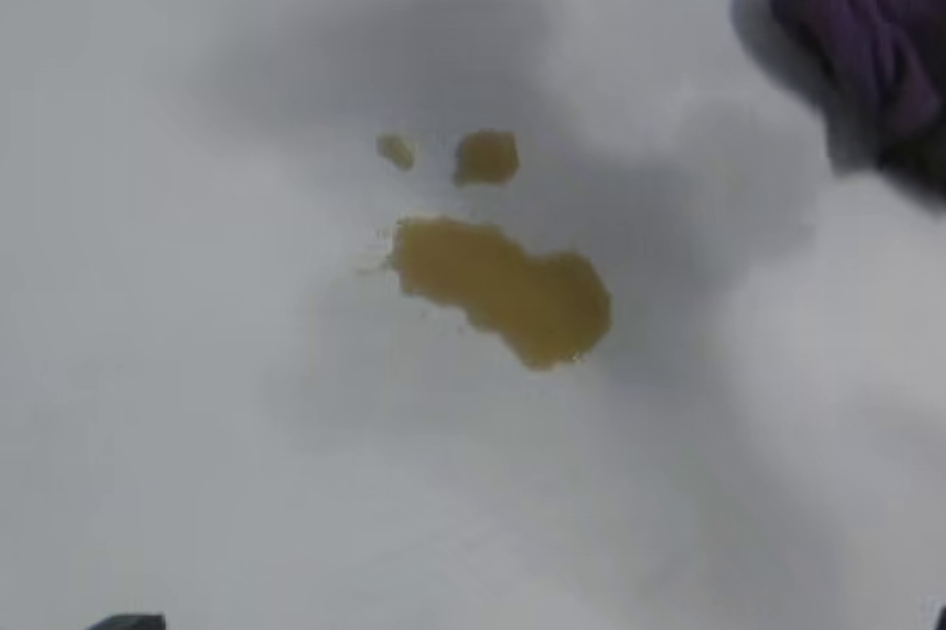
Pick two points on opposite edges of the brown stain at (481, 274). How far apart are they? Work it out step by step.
Real span: about 7.4 cm
Edges: (397, 232), (603, 335)
Span in pixels = sqrt((603 - 397)^2 + (335 - 232)^2) = 230 px
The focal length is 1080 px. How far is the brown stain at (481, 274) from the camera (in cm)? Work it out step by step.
Depth = focal length * real span / span in pixels = 1080 * 7.4 / 230 = 34.7 cm
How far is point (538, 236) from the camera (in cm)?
35.2
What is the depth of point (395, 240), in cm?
33.7
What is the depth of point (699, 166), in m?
0.37
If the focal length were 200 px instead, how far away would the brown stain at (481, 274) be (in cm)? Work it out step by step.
Depth = focal length * real span / span in pixels = 200 * 7.4 / 230 = 6.4 cm
